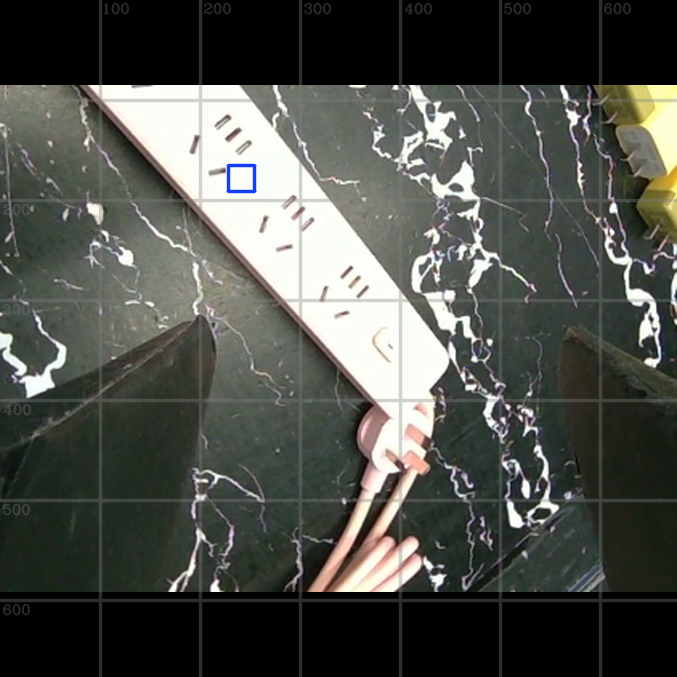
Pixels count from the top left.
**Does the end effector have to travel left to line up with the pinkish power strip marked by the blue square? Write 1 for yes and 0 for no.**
1

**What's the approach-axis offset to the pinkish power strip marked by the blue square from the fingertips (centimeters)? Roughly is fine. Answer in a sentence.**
Along where the gripper points, the separation between its tips and the pinkish power strip marked by the blue square is 10 cm.

